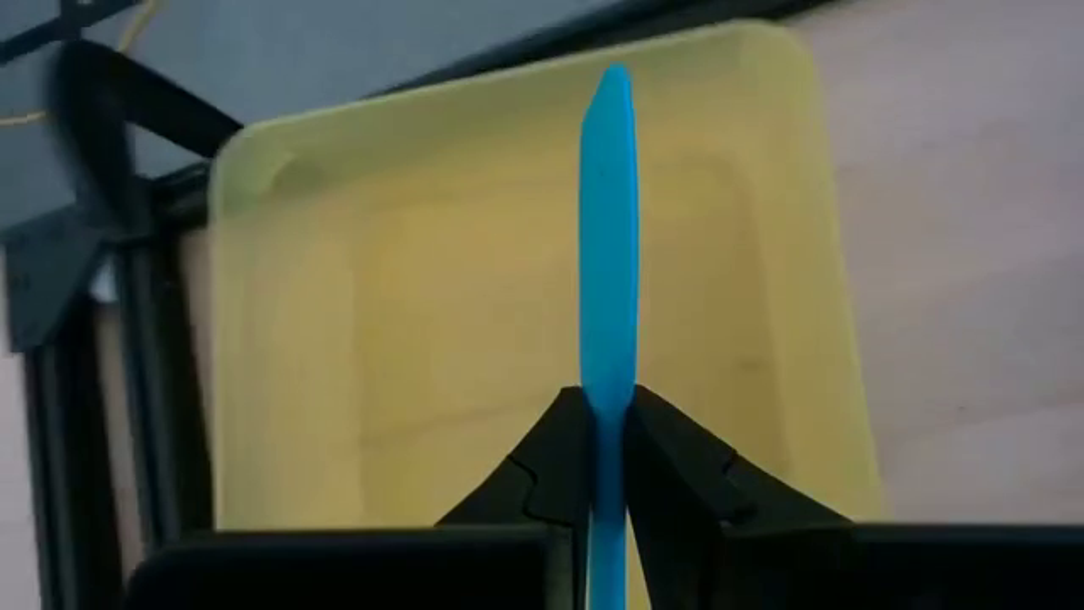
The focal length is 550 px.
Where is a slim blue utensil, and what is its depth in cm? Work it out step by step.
Pixel: (605, 255)
Endpoints: (579, 337), (636, 337)
Span in the image = 636 - 579 = 57 px
True span ≈ 1.1 cm
Distance from the camera = focal length · true span / span in the image = 550 · 1.1 / 57 = 10.6 cm
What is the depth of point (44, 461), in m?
0.232
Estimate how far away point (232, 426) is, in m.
0.214
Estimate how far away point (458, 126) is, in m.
0.208
